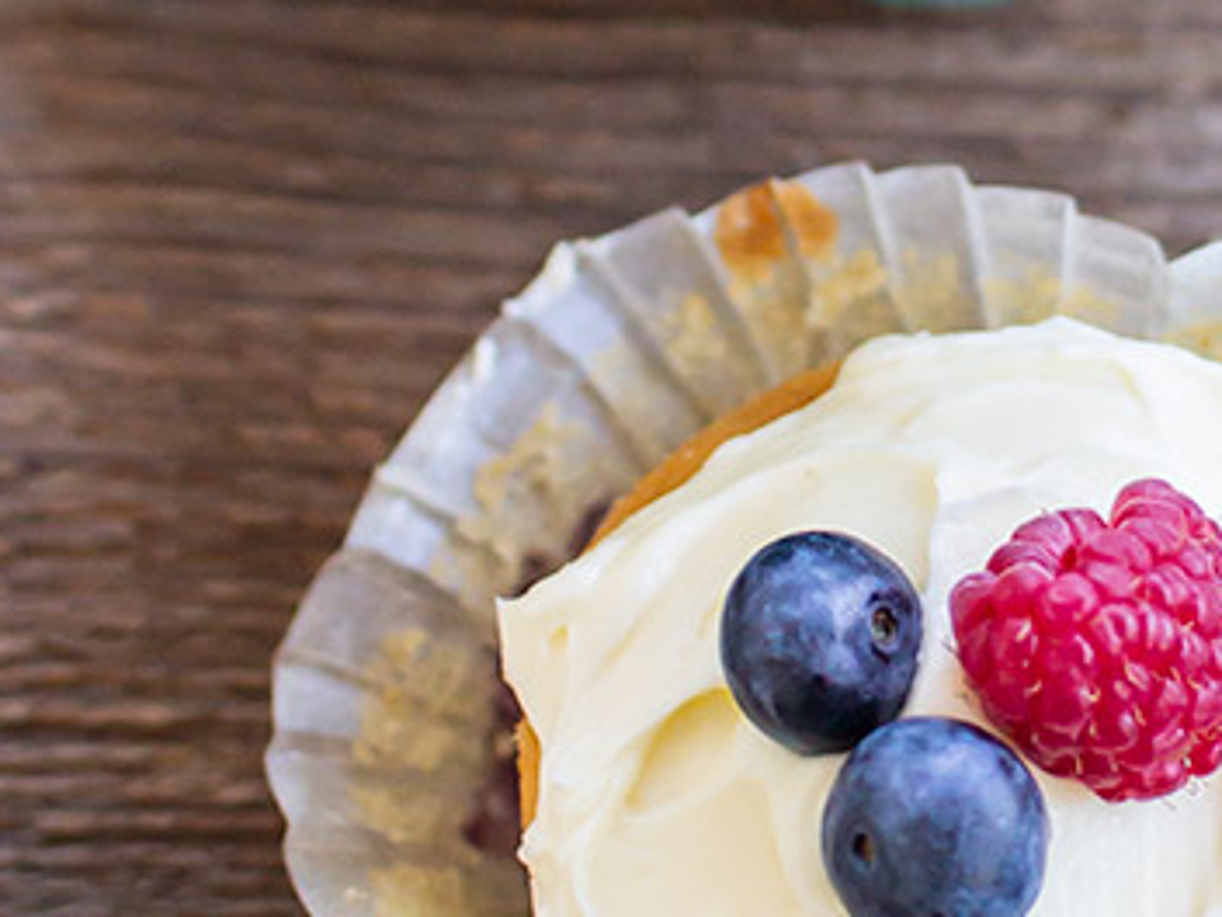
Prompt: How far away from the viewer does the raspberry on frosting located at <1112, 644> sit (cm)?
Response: ~27.7 cm

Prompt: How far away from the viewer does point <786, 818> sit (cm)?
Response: ~29.2 cm

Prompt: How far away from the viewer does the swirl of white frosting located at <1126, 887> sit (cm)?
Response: ~29.3 cm

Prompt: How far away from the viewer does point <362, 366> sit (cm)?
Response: ~34.4 cm

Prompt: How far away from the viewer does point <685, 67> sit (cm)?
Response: ~35.1 cm

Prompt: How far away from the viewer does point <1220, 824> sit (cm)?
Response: ~29.6 cm

